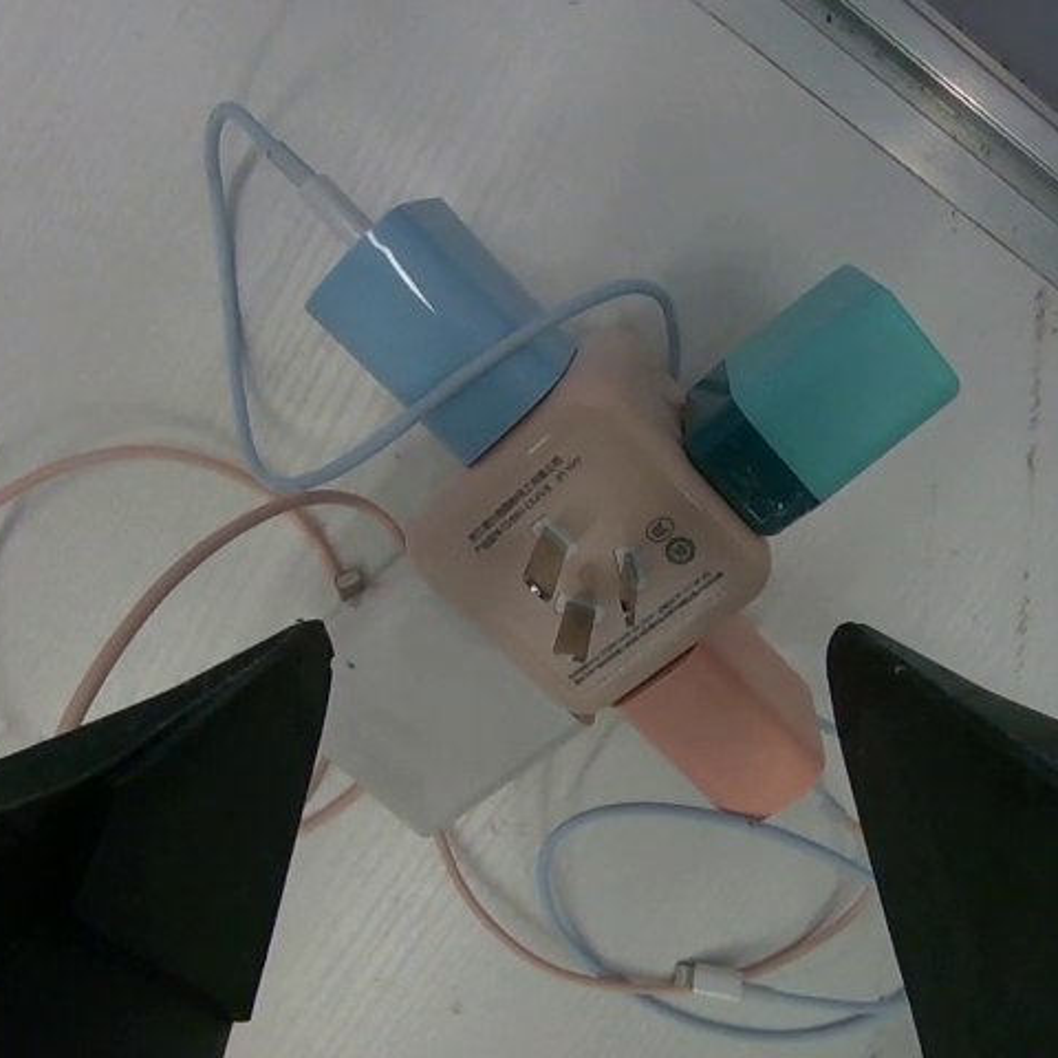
Prompt: How far does the camera sit from the teal plug at x=840, y=375? A rough figure will do.
Response: 6 in

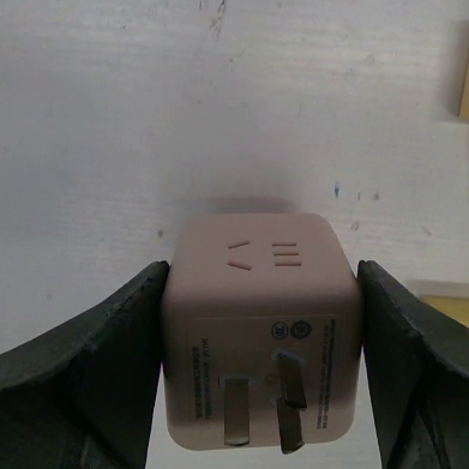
Prompt: How far does the camera sit from the plug at x=260, y=304? A rough figure will do.
Response: 5 in

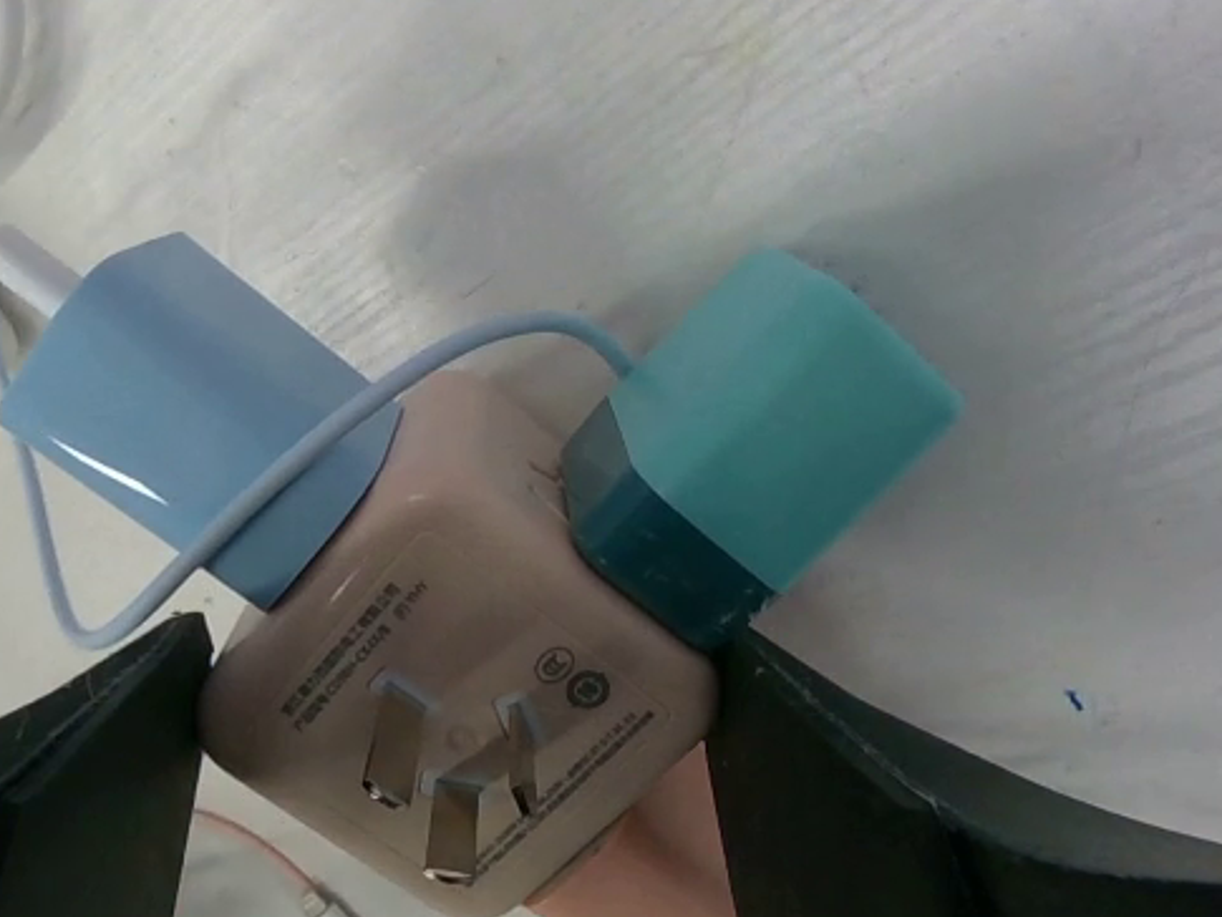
Prompt: How far does the camera sit from the teal plug at x=784, y=404? A rough figure will do.
Response: 5 in

